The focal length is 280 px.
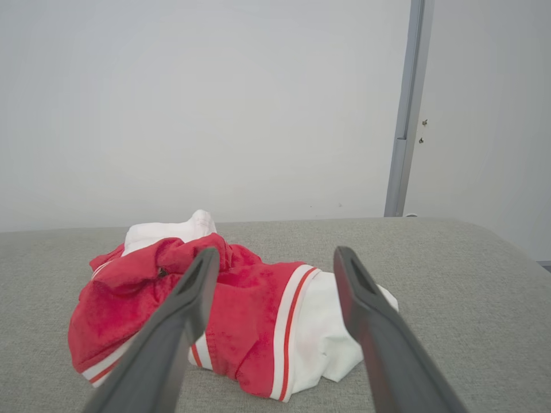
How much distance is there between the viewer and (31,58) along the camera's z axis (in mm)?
494

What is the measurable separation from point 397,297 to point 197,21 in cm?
53.4

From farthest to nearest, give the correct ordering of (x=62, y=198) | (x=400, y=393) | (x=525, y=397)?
(x=62, y=198) > (x=525, y=397) > (x=400, y=393)

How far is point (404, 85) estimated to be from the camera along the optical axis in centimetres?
58.9

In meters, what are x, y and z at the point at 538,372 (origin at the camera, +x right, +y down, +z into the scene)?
(0.214, 0.135, 0.227)

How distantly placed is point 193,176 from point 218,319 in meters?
0.45

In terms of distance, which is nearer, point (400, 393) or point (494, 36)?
point (400, 393)

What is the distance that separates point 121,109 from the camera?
54.4cm

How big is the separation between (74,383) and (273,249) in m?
0.25

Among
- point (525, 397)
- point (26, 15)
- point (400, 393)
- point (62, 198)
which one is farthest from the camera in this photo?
point (62, 198)

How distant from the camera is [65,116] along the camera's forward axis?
0.54 metres

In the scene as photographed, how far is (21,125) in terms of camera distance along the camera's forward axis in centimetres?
54.5

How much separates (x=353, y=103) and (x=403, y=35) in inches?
5.69

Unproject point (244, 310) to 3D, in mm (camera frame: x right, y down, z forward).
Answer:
(-25, 82, 226)

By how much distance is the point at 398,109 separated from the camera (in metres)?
0.57

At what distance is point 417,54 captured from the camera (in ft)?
1.86

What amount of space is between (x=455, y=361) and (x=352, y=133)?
0.45 metres

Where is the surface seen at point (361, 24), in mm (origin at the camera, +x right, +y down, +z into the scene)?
(154, -327, 510)

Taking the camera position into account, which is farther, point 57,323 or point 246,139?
point 246,139

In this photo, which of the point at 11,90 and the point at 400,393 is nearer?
the point at 400,393

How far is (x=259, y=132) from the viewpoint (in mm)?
580

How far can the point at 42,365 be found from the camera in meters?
0.24

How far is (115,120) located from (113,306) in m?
0.47
